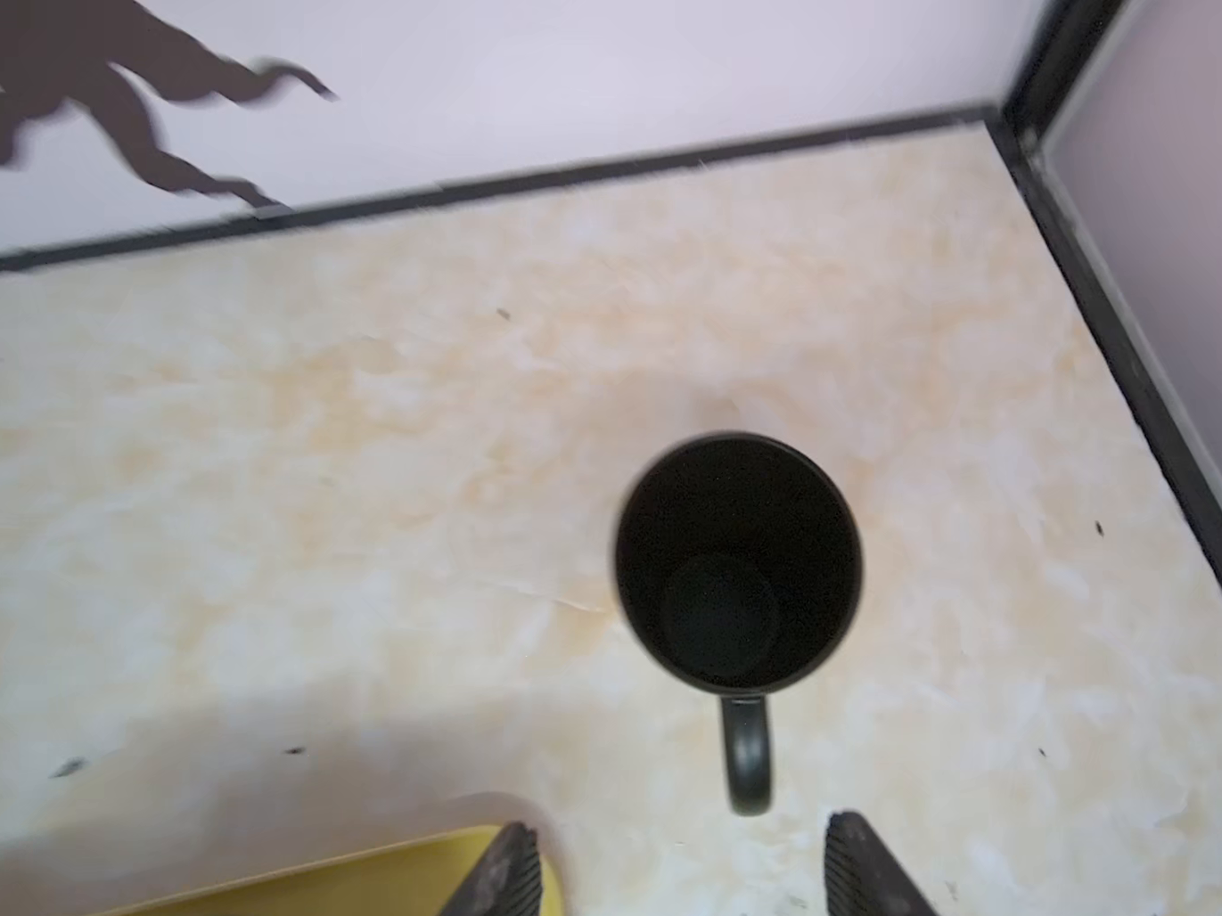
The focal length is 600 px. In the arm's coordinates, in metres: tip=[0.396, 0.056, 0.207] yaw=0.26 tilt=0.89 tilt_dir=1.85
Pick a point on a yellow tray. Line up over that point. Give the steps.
Yellow tray: at (393, 879)
Spot straight below the gripper: (681, 813)
Offset right in the picture ~ -0.124 m
Offset up in the picture ~ -0.024 m
Picture right, in the arm's axes = (cos(yaw), sin(yaw)) = (cos(0.26), sin(0.26)) = (0.966, 0.257)
Picture up, in the arm's axes = (-sin(yaw), cos(yaw)) = (-0.257, 0.966)
Move = offset right * picture right + offset up * picture up = -0.124 * (0.966, 0.257) + (-0.024) * (-0.257, 0.966) = (-0.114, -0.055) m
Target = tip + move = (0.396, 0.056) + (-0.114, -0.055) = (0.282, 0.001) m
Distance to move = sqrt((-0.114)**2 + (-0.055)**2) = 0.127 m
Lined up to begin with (within 0.02 m)? 0.127 >= 0.02, so no
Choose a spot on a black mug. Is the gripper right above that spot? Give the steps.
Black mug: at (736, 563)
Spot straight below the gripper: (681, 813)
Offset right in the picture ~ 0.029 m
Offset up in the picture ~ 0.107 m
Picture right, in the arm's axes = (cos(yaw), sin(yaw)) = (cos(0.26), sin(0.26)) = (0.966, 0.257)
Picture up, in the arm's axes = (-sin(yaw), cos(yaw)) = (-0.257, 0.966)
Move = offset right * picture right + offset up * picture up = 0.029 * (0.966, 0.257) + 0.107 * (-0.257, 0.966) = (0.001, 0.111) m
Target = tip + move = (0.396, 0.056) + (0.001, 0.111) = (0.397, 0.167) m
Distance to move = sqrt(0.001**2 + 0.111**2) = 0.111 m
Lined up (within 0.02 m)? 0.111 >= 0.02, so no
